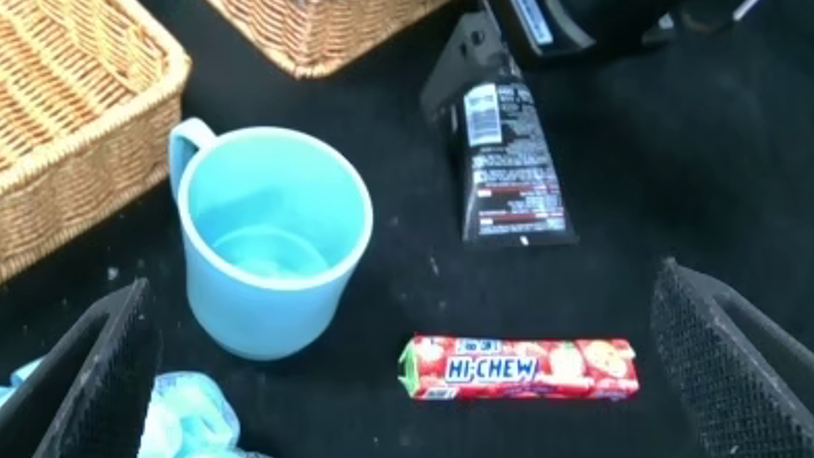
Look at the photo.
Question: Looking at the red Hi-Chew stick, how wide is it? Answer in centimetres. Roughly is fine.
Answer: 3 cm

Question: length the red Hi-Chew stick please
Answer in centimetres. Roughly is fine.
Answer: 13 cm

